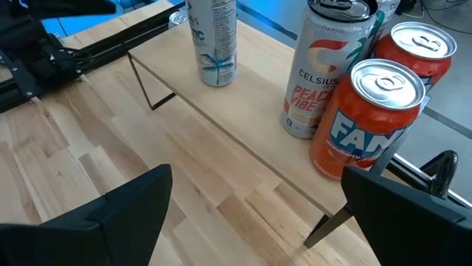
With the picture turned half a revolution, where would the red can at pixel (x=418, y=45) lie relative to the gripper, right or left? Answer: left
Which half of the photo should I crop off to remove the red can at pixel (x=418, y=45), right or left? Answer: right
